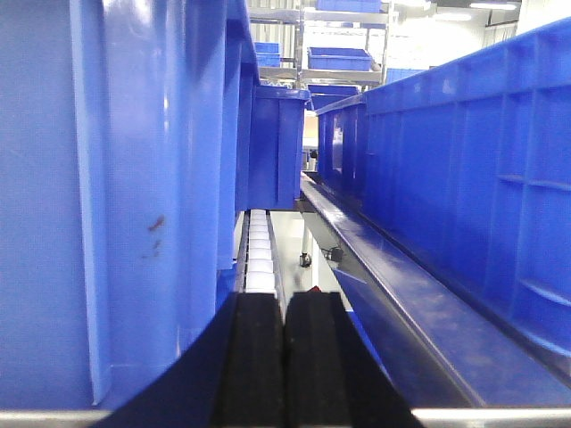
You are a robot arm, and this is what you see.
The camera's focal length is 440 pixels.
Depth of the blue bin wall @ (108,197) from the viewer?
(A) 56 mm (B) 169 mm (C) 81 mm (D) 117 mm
(B) 169 mm
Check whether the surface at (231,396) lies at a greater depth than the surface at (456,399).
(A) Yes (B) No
(B) No
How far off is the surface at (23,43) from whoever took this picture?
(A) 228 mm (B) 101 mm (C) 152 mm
(C) 152 mm
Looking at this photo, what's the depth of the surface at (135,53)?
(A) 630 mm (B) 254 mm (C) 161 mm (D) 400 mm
(C) 161 mm
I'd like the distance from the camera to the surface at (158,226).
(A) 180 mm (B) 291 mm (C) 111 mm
(A) 180 mm
